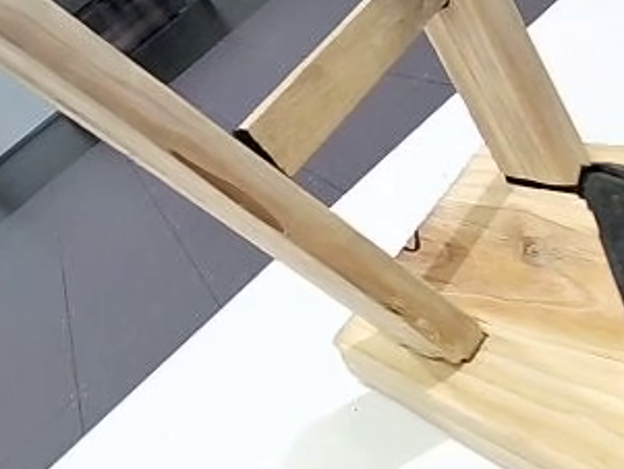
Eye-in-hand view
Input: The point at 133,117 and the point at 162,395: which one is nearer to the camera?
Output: the point at 133,117
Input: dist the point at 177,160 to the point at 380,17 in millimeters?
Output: roughly 99 millimetres
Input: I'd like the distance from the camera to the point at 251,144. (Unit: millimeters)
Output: roughly 211 millimetres
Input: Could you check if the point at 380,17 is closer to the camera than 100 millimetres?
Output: no
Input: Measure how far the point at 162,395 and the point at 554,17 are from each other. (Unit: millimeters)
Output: roughly 421 millimetres
